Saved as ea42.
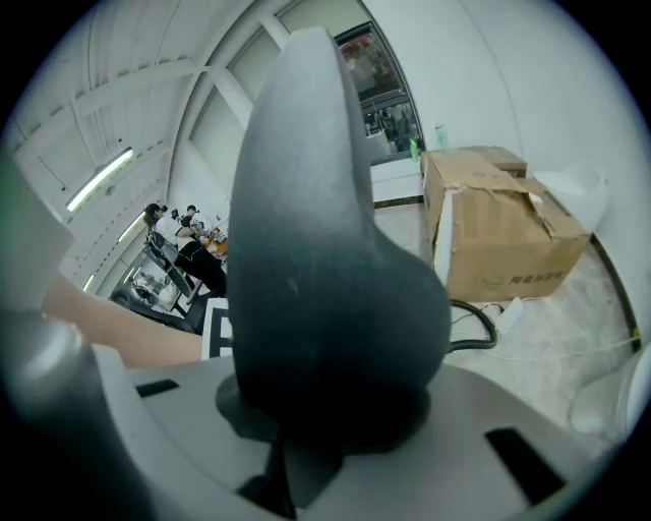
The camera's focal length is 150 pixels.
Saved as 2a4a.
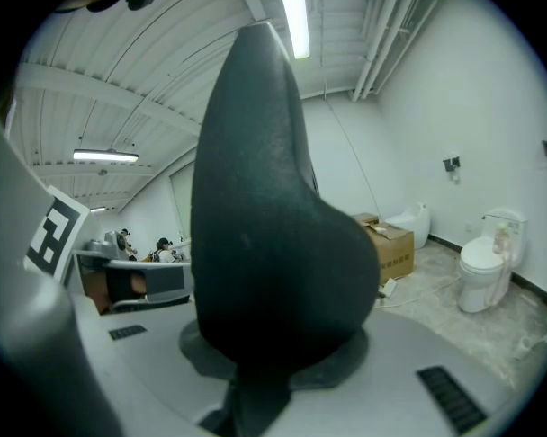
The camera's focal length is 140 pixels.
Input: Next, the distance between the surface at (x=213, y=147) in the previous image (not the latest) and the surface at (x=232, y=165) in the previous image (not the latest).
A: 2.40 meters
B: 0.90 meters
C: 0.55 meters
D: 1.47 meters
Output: C: 0.55 meters
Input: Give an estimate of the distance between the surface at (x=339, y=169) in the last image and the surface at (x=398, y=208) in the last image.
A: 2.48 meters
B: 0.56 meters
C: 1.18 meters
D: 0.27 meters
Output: C: 1.18 meters
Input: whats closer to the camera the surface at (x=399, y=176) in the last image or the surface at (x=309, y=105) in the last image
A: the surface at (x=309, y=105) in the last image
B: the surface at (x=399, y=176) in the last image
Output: B: the surface at (x=399, y=176) in the last image
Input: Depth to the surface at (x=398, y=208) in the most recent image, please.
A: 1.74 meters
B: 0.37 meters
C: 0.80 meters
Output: A: 1.74 meters
